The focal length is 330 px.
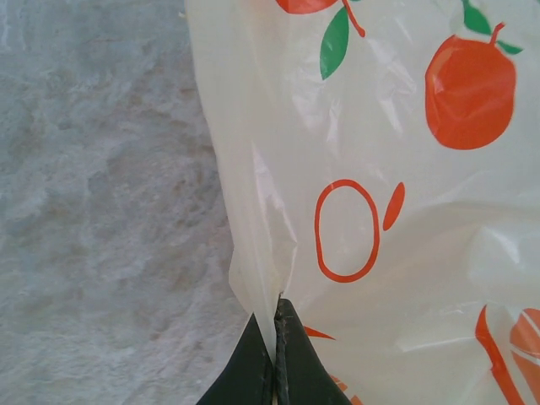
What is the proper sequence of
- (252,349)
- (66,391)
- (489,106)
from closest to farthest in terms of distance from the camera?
(252,349)
(66,391)
(489,106)

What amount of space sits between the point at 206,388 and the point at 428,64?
316 millimetres

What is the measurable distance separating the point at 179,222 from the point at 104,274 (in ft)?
0.237

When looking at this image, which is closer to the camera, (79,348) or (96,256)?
(79,348)

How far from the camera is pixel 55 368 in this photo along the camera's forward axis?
0.243 m

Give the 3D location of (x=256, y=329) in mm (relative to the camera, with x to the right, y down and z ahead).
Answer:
(-3, 28, 74)

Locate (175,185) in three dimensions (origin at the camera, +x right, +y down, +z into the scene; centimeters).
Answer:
(-8.3, -1.7, 29.4)

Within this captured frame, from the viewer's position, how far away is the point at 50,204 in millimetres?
279

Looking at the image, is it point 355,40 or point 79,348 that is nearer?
point 79,348

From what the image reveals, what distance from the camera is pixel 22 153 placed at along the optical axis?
0.290 meters

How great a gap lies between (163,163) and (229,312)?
0.471 ft

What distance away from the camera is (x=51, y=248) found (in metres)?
0.268

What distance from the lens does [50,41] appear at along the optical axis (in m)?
0.327

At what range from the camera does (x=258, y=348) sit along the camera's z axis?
0.067m

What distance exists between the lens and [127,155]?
29.8cm

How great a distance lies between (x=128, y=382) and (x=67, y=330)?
0.062 metres

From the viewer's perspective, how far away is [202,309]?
265mm
